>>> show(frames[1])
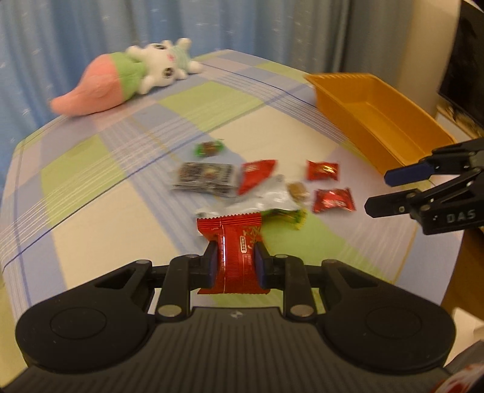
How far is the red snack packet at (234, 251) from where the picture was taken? 0.146 metres
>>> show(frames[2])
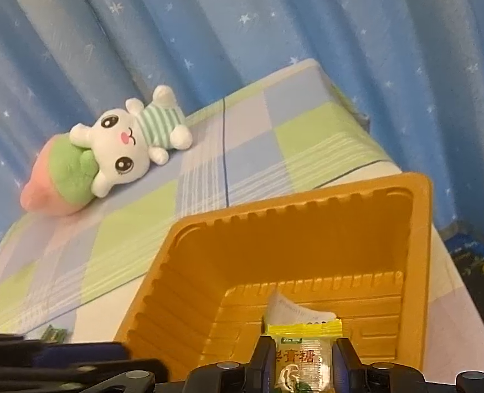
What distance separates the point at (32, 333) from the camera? 0.489 metres
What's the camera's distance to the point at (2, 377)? 0.131 metres
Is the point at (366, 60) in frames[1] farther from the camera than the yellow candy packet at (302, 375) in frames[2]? Yes
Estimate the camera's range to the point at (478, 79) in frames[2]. 0.739 metres
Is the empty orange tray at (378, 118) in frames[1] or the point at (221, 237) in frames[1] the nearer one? The point at (221, 237) in frames[1]
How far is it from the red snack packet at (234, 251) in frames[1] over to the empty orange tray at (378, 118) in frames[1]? 0.447 metres
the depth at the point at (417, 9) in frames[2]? 0.744 metres
